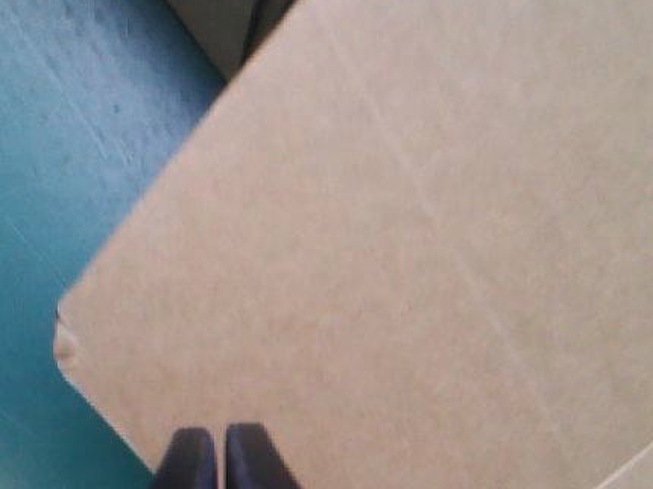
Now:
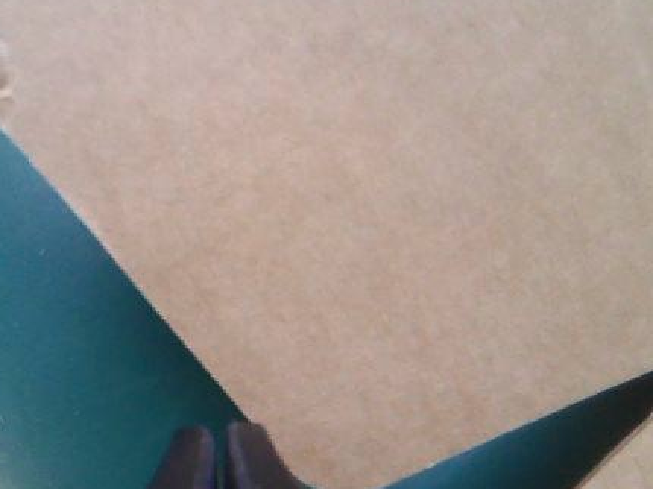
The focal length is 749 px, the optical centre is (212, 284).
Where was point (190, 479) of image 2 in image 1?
on the gripper
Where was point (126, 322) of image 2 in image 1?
hidden
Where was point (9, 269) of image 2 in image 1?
[77, 443]
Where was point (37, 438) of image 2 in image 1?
out of view
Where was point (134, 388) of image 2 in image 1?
out of view
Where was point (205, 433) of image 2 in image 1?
on the gripper
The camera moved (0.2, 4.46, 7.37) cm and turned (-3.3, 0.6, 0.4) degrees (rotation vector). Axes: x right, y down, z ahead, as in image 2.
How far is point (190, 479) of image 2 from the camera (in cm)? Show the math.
In image 1: it moves with the camera, so can't triangulate
Estimated depth ≈ 9.7 cm
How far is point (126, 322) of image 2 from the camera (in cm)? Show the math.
In image 1: hidden, so can't triangulate
Estimated depth ≈ 19.5 cm
